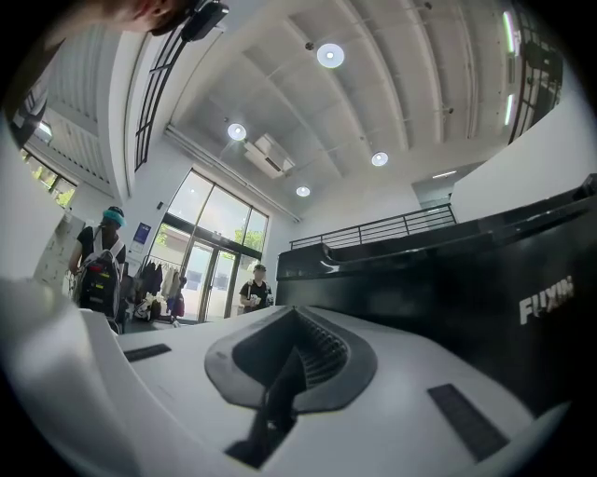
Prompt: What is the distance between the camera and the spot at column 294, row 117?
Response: approx. 371.5 cm

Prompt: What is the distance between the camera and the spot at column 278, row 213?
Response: approx. 634.3 cm

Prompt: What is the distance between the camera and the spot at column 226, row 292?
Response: approx. 410.6 cm

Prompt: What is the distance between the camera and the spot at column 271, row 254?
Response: approx. 553.4 cm

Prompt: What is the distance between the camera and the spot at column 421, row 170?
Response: approx. 386.0 cm

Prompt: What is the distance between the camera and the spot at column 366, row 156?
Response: approx. 476.3 cm

